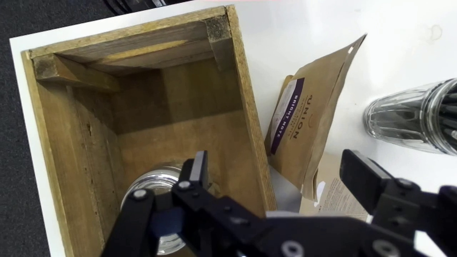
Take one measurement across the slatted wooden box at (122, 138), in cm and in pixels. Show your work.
True size ≈ 21.6 cm
Opposite edges: (44, 156), (255, 109)
Apparent size = √((255 − 44)² + (156 − 109)²) = 216 px
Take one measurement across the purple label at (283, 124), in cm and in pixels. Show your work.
True size ≈ 9.4 cm
Opposite edges: (271, 153), (303, 78)
Apparent size = √((303 − 271)² + (153 − 78)²) = 82 px
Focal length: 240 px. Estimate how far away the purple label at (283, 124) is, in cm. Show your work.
Depth = focal length × true size / apparent size = 240 × 9.4 / 82 = 27.5 cm
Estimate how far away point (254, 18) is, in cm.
37.0
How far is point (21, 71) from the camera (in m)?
0.390
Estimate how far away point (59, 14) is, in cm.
116.3
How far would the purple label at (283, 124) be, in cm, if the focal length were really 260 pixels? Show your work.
Depth = focal length × true size / apparent size = 260 × 9.4 / 82 = 29.8 cm
